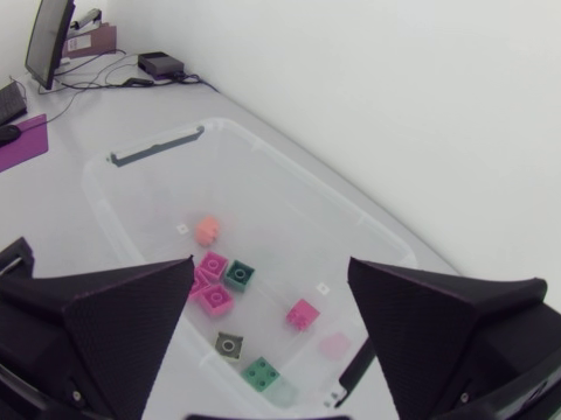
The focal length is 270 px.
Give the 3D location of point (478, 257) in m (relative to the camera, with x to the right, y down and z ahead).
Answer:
(0.412, 0.104, 0.435)

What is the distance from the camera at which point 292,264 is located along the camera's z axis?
1.056 feet

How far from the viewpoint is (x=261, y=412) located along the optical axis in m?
0.11

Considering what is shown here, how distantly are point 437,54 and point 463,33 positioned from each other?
6.9 centimetres

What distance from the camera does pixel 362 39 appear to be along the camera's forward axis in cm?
43.6

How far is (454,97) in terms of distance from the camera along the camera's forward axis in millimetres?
367

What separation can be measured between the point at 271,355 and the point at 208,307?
0.318ft

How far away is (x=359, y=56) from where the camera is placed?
1.510ft

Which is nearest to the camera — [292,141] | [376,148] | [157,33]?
[376,148]

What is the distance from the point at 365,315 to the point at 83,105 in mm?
871

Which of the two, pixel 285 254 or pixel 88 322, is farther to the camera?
pixel 285 254

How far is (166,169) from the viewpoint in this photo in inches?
11.68

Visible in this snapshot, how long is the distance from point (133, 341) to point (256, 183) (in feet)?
0.87

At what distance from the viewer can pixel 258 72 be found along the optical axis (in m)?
0.67

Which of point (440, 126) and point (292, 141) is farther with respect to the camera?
point (292, 141)

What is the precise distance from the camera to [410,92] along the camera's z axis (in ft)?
1.39

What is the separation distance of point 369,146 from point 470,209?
0.25 m

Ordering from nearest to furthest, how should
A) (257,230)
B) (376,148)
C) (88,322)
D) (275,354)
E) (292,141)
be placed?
(88,322)
(275,354)
(257,230)
(376,148)
(292,141)

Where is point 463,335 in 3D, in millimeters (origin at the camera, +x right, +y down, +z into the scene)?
(39, 27, 42)

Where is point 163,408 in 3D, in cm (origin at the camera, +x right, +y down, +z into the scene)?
(-12.6, 22.1, 20.9)

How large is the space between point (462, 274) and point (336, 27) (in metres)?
0.60

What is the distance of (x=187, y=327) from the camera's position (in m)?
0.13

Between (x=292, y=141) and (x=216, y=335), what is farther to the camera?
(x=292, y=141)
